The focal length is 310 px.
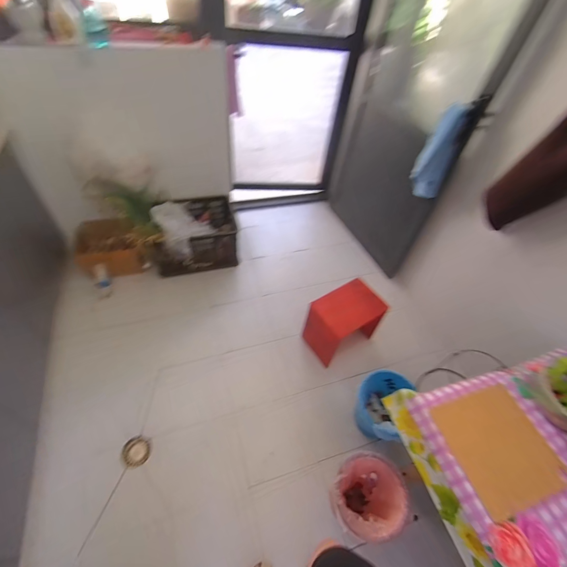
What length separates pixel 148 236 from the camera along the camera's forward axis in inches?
62.47

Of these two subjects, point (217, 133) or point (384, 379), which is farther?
point (217, 133)

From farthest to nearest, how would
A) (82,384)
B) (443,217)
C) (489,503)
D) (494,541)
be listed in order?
(443,217)
(82,384)
(489,503)
(494,541)

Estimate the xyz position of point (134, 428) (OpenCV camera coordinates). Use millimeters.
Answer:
(-653, 635, 1349)

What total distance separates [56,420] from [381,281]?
6.175 ft

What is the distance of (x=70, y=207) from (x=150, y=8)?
1.048m

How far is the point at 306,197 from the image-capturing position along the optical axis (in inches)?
105.44

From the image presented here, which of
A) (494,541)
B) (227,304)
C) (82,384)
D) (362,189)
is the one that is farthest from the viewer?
(362,189)

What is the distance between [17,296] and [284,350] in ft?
4.212

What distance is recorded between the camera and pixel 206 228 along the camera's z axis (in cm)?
165.5

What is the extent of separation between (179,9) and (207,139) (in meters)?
0.533

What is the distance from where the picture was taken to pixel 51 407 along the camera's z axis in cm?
128.7

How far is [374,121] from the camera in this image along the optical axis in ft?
6.026

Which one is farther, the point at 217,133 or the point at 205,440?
the point at 217,133

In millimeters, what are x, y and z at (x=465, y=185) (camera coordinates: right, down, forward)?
(819, -441, 1381)

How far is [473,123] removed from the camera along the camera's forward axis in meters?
1.283

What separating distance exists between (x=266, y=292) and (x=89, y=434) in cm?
116.2

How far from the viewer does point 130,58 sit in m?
1.417

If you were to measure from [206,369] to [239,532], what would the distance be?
0.750 metres

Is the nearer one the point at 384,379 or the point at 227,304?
the point at 384,379

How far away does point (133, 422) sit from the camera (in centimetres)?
136.6

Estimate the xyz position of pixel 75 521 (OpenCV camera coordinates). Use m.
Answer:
(-0.730, 0.832, 1.076)

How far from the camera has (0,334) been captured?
1.247m
